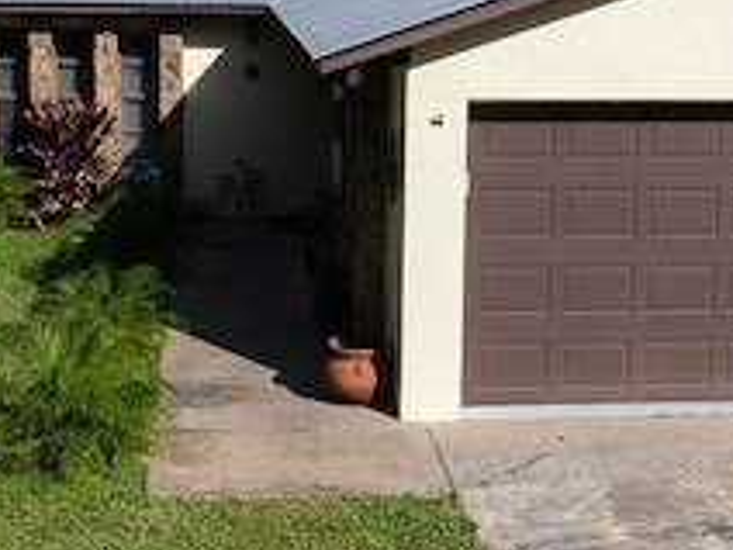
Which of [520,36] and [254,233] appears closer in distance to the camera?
[520,36]

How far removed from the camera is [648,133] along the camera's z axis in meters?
10.6

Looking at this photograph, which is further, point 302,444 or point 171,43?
point 171,43

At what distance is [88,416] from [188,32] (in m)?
9.09

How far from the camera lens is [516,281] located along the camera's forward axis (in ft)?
34.9

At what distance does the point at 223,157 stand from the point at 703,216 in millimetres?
8518

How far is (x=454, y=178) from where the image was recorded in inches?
406

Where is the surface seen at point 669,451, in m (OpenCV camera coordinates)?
(1.90, 1.10, 9.99)

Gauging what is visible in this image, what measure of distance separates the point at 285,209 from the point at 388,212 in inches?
293

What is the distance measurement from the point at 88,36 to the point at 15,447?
9.47 meters

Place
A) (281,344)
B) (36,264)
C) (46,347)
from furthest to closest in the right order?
(36,264) > (281,344) > (46,347)

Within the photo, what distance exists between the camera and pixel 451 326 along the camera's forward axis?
1051 cm

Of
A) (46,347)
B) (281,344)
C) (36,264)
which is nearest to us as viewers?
(46,347)

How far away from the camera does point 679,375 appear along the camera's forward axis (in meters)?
10.9

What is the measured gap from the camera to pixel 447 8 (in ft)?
33.0

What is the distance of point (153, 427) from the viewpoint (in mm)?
10363

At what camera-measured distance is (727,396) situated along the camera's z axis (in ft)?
35.9

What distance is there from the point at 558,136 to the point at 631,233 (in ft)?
2.74

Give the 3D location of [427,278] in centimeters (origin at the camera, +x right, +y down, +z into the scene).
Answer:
(40, 2, 1039)

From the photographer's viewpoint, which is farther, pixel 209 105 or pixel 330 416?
pixel 209 105

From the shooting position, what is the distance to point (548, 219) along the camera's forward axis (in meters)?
10.6

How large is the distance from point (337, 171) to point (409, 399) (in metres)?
5.52

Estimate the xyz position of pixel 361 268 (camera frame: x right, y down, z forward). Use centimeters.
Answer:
(-4, -6, 1156)
